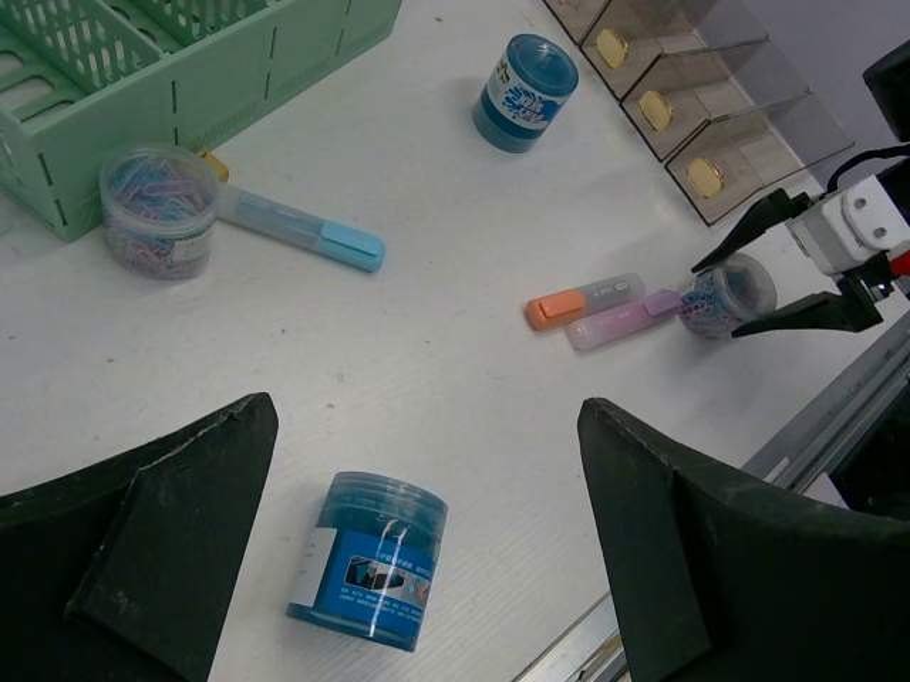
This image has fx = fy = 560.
[request] Were both items moved onto the same ray from the camera without changing their distances, which would be the occluded one, the blue jar at [364, 576] or the orange highlighter at [550, 311]? Return JSON.
[reply] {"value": "the orange highlighter"}
[request] Which horizontal direction in the image must a gripper holding the orange highlighter at [550, 311] go to deliver it to the blue jar at [364, 576], right or left? Return JSON.
[reply] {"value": "left"}
[request] If the arm must approach the orange highlighter at [550, 311] from the side without crossing over the blue jar at [364, 576] in the image, should it come from the left or right? Return JSON.
[reply] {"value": "right"}
